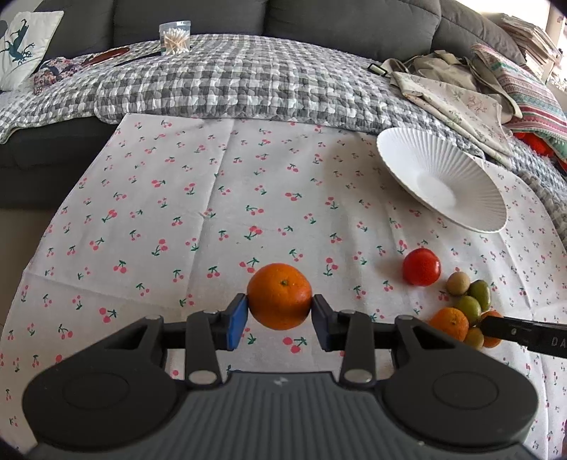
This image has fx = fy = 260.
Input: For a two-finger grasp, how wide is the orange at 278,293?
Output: Roughly 3.5 centimeters
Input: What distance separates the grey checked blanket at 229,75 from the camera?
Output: Roughly 36.4 centimeters
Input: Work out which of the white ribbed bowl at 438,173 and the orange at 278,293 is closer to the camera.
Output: The orange
